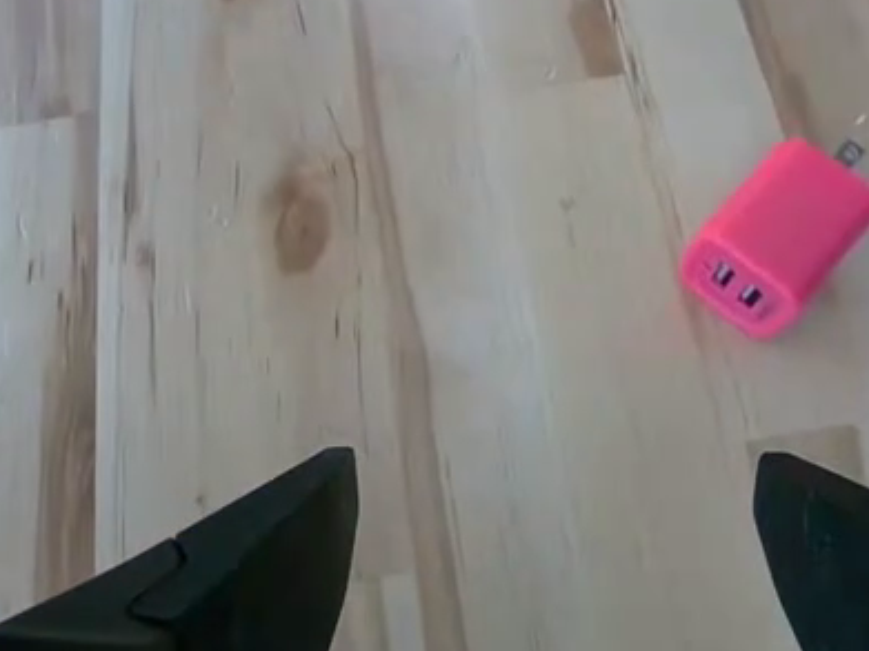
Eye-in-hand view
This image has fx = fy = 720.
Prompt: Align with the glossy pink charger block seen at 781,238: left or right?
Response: For the glossy pink charger block seen at 781,238, it's right.

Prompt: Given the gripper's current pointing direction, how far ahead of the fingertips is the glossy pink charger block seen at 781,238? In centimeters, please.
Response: Approx. 9 centimeters.

